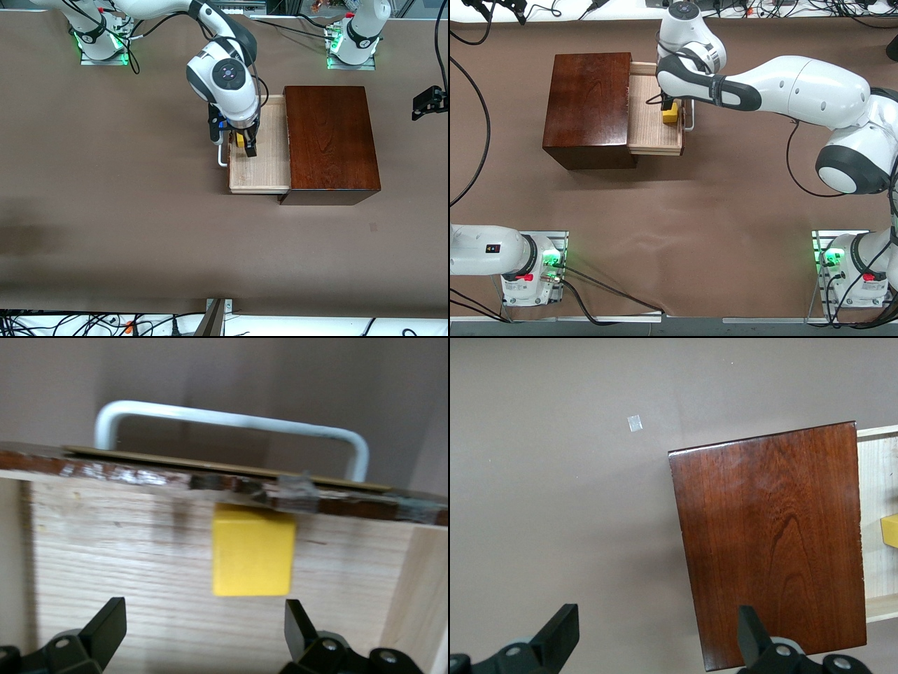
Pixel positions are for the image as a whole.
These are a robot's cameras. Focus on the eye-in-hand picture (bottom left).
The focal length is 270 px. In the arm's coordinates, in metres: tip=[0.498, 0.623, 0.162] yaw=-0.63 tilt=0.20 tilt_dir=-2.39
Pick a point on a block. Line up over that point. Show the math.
Block: pixel (251, 551)
Where the gripper would land: (209, 594)
Error right in the picture: about 0.027 m
Error up in the picture: about 0.031 m
Picture right, in the arm's axes = (cos(yaw), sin(yaw)) = (cos(-0.63), sin(-0.63)) = (0.808, -0.589)
Picture up, in the arm's axes = (-sin(yaw), cos(yaw)) = (0.589, 0.808)
Move = error right * picture right + error up * picture up = 0.027 * (0.808, -0.589) + 0.031 * (0.589, 0.808) = (0.040, 0.009) m
Target = tip + move = (0.498, 0.623) + (0.040, 0.009) = (0.538, 0.632) m
Distance to move = sqrt(0.040^2 + 0.009^2) = 0.041 m
Lined up already (within 0.02 m)? 0.041 >= 0.02, so no
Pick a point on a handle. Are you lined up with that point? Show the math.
Handle: pixel (231, 419)
Where the gripper would land: (209, 594)
Error right in the picture: about 0.015 m
Error up in the picture: about 0.107 m
Picture right, in the arm's axes = (cos(yaw), sin(yaw)) = (cos(-0.63), sin(-0.63)) = (0.808, -0.589)
Picture up, in the arm's axes = (-sin(yaw), cos(yaw)) = (0.589, 0.808)
Move = error right * picture right + error up * picture up = 0.015 * (0.808, -0.589) + 0.107 * (0.589, 0.808) = (0.075, 0.078) m
Target = tip + move = (0.498, 0.623) + (0.075, 0.078) = (0.573, 0.701) m
Distance to move = sqrt(0.075^2 + 0.078^2) = 0.108 m
Lined up (within 0.02 m)? 0.108 >= 0.02, so no
